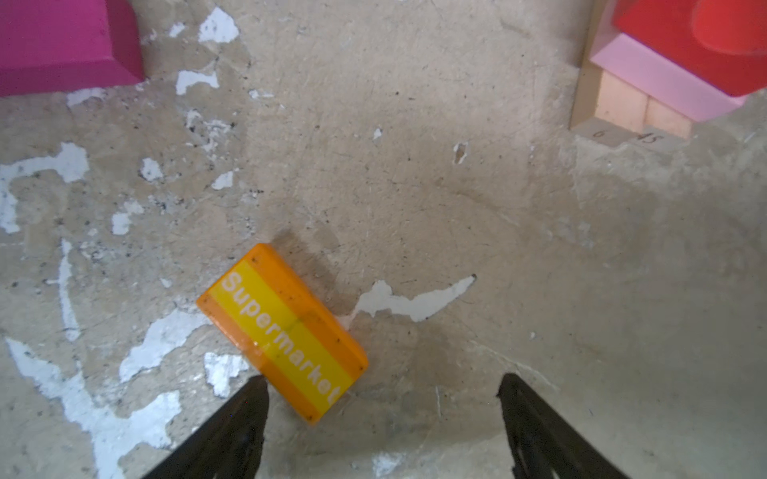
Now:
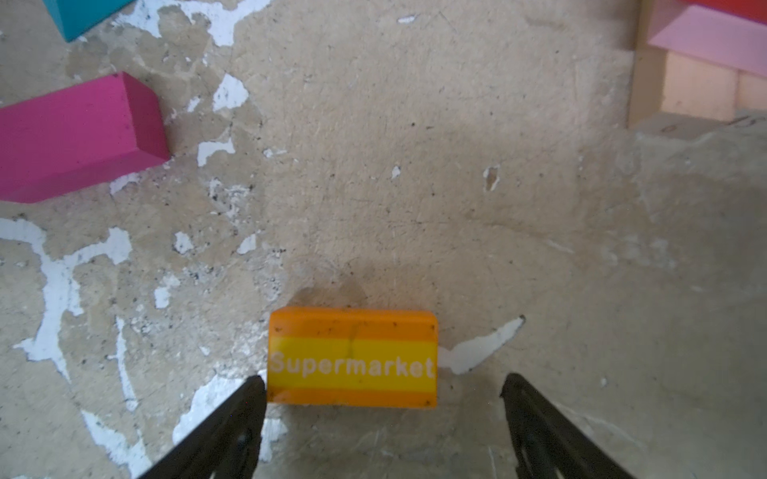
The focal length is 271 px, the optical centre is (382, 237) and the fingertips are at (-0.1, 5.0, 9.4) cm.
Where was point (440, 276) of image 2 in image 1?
[408, 233]
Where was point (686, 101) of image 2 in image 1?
[612, 112]
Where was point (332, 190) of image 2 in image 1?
[315, 141]
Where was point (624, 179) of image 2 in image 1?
[563, 170]
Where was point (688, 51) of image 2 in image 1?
[617, 73]
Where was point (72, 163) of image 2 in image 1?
[28, 59]
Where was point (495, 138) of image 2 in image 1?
[466, 118]
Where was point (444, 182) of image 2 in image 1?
[419, 150]
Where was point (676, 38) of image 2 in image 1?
[610, 60]
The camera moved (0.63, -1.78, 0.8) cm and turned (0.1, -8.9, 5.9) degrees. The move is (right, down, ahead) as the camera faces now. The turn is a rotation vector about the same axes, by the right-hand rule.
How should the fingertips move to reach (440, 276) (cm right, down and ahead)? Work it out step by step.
Match in image 1: (408, 233)
Lens distortion: small
With the camera's turn undone = (408, 233) rotated by (-0.1, 8.9, -5.9) degrees = (451, 228)
Shift in y = 228 − 276 = -48 px
Pixels from centre = 228 − 237 = -9 px
Depth = (focal length × move down − pixels from centre × move ahead) ÷ shift = (271 × (-1.78) − (-9) × 0.8) ÷ (-48) = (-482.38 − (-7.2)) ÷ (-48) = -475.18 ÷ (-48) = 9.9 cm
Right of the camera = (x − centre x) × depth ÷ focal length = (440 − 382) × 9.9 ÷ 271 = 2.1 cm
Down from the camera = (y − centre y) × depth ÷ focal length = (276 − 237) × 9.9 ÷ 271 = 1.4 cm
Offset = (right, down, depth) − fingertips = (2.1, 1.4, 9.9) − (-0.1, 5.0, 9.4) = (2.2, -3.6, 0.5) cm
If I closed now, would that point be between the fingertips? no
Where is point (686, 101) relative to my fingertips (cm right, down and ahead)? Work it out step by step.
Match in image 1: (612, 112)
Lens distortion: small
With the camera's turn undone = (612, 112) rotated by (-0.1, 8.9, -5.9) degrees = (678, 63)
Shift in y = 63 − 101 = -38 px
Pixels from centre = 63 − 237 = -174 px
Depth = (focal length × move down − pixels from centre × move ahead) ÷ shift = (271 × (-1.78) − (-174) × 0.8) ÷ (-38) = (-482.38 − (-139.2)) ÷ (-38) = -343.18 ÷ (-38) = 9.0 cm
Right of the camera ≈ 10.2 cm
Down from the camera ≈ -4.3 cm
Offset = (right, down, depth) − fingertips = (10.2, -4.3, 9.0) − (-0.1, 5.0, 9.4) = (10.3, -9.3, -0.4) cm
If I closed now, would that point be between the fingertips? no
